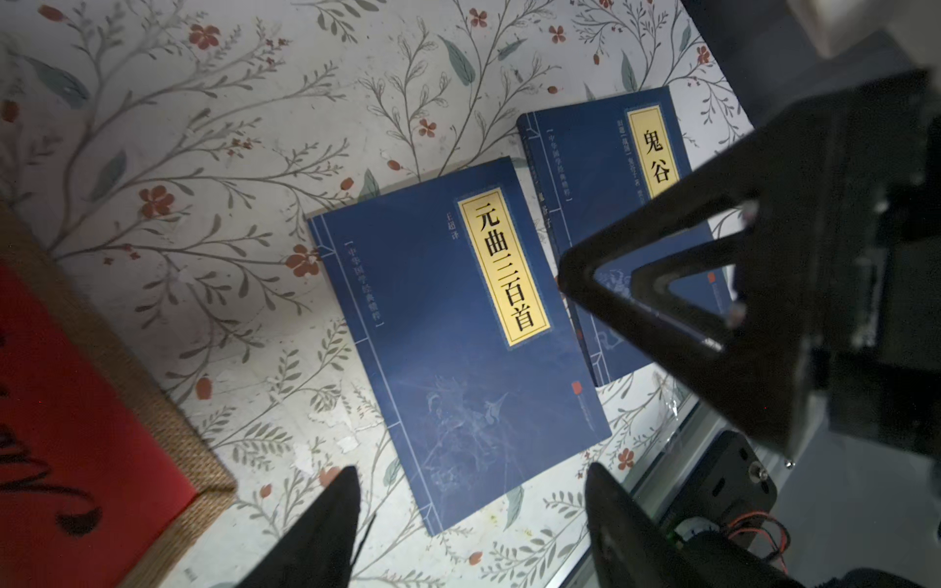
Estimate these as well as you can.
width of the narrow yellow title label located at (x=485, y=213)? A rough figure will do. 3cm
